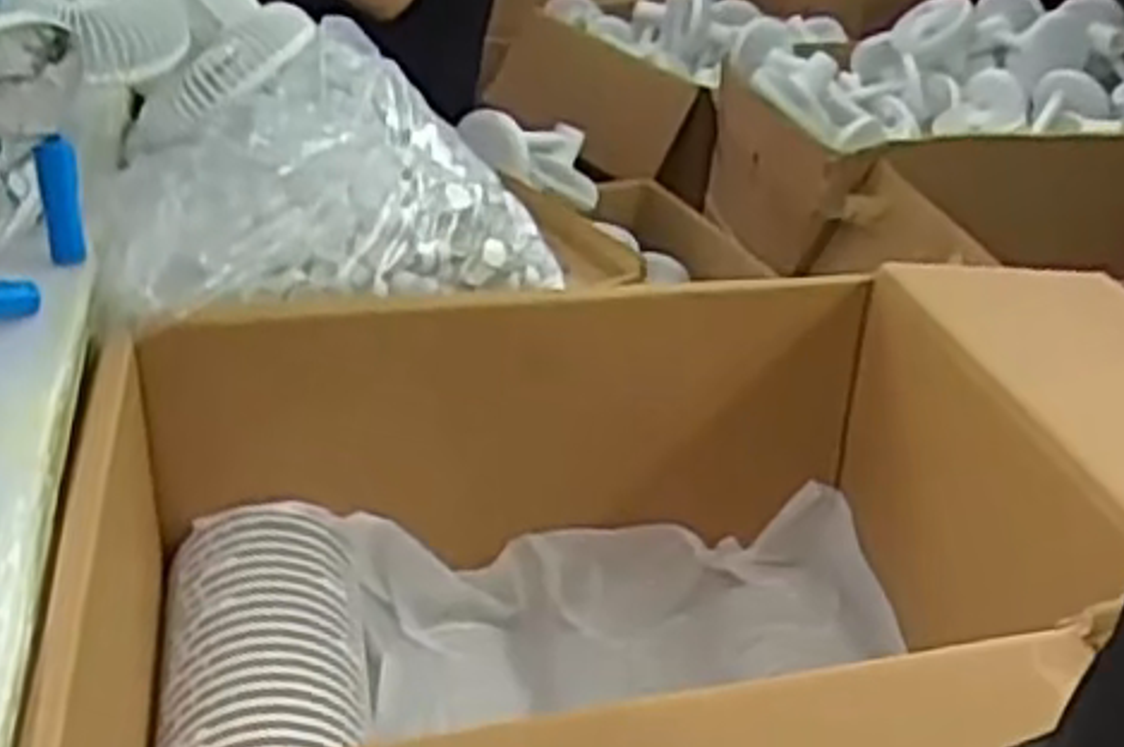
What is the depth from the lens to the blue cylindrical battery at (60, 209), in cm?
74.5
